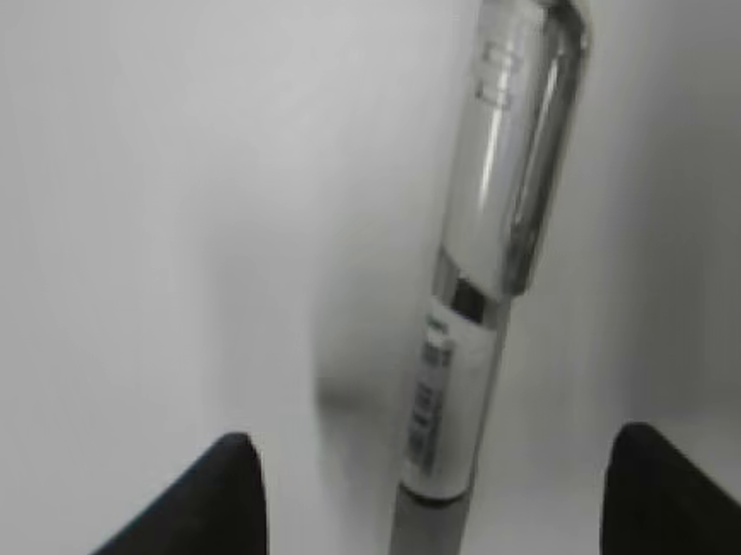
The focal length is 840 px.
You're trying to reach the grey pen. Move left or right?
Answer: right
Report the distance the grey pen lies ahead of the fingertips along the gripper's heading. [millimetres]
Answer: 17
how far is the grey pen off the gripper line vertically in the hand cam
[millimetres] Positive means down.
Answer: -62
